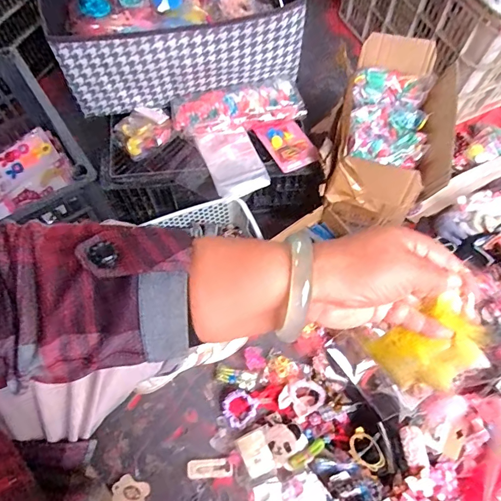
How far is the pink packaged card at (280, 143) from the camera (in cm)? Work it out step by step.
Edge pixels: (251, 127), (318, 158)
Physical span ≈ 13.4 cm
Span in pixels = √((318 − 251)² + (158 − 127)²) = 74 px
Focal length ≈ 400 px
Depth = focal length × physical span / span in pixels = 400 × 13.4 / 74 = 72.4 cm
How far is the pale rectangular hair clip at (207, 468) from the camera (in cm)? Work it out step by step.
Edge pixels: (186, 470), (233, 467)
Physical span ≈ 7.9 cm
Span in pixels = √((233 − 186)² + (470 − 467)²) = 47 px
Depth = focal length × physical span / span in pixels = 400 × 7.9 / 47 = 67.2 cm
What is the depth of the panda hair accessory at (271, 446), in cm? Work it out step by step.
Edge pixels: (244, 465), (296, 423)
Physical span ≈ 11.3 cm
Span in pixels = √((296 − 244)² + (465 − 423)²) = 67 px
Depth = focal length × physical span / span in pixels = 400 × 11.3 / 67 = 67.5 cm
